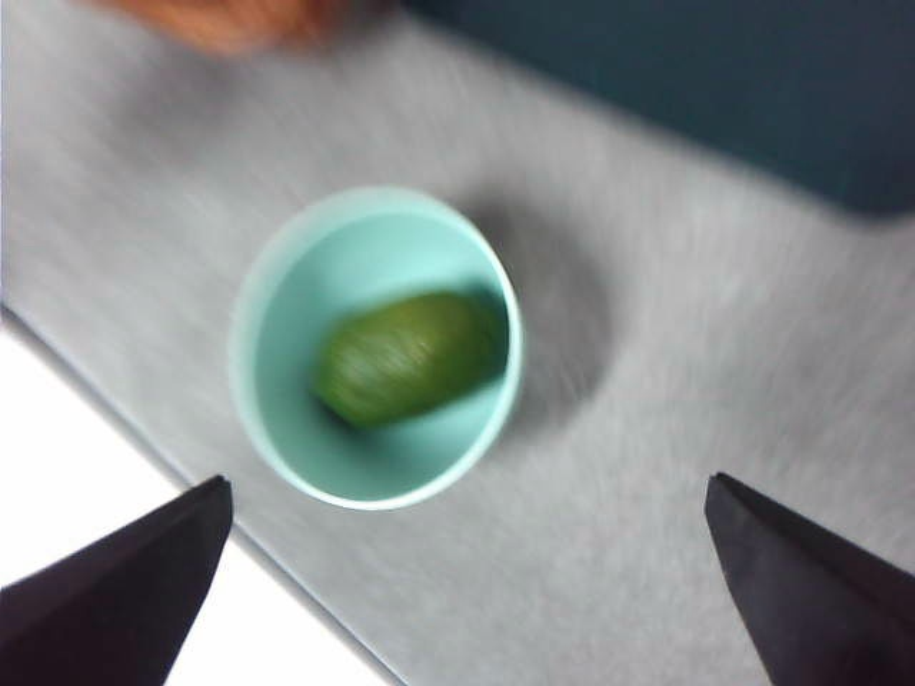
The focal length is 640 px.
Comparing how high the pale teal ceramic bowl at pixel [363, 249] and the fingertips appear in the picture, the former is higher.
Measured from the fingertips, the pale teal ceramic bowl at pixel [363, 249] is 0.169 meters away.
